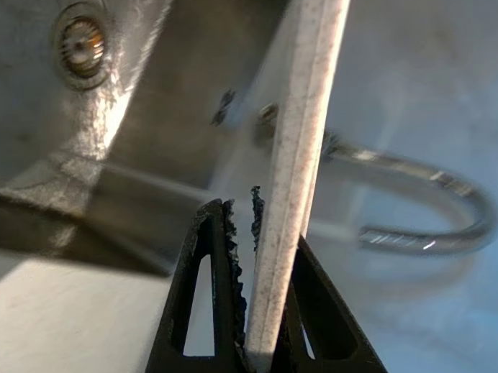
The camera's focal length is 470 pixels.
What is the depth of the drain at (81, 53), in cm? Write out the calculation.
Actual size ≈ 11.0 cm
Edge pixels: (76, 4), (85, 89)
Size in the image = √((85 − 76)² + (89 − 4)²) = 85 px
Depth = focal length × actual size / size in the image = 470 × 11.0 / 85 = 60.8 cm
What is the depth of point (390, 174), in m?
0.62
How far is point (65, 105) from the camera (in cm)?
64.6
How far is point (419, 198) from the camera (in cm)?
59.2
